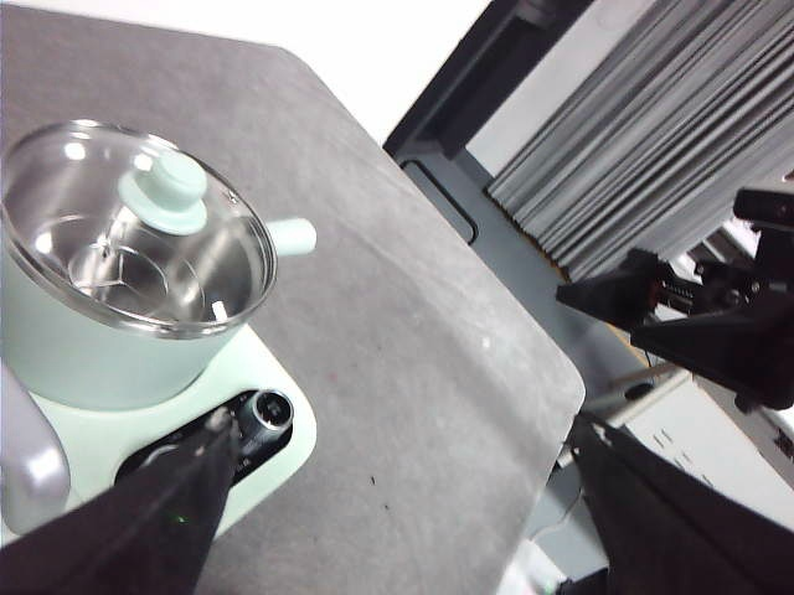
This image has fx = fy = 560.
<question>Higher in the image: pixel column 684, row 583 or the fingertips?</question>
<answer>the fingertips</answer>
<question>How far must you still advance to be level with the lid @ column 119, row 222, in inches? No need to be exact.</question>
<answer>approx. 8 in</answer>
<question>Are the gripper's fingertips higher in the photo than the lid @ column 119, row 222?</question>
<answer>no</answer>
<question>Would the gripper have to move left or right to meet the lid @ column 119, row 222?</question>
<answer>left</answer>
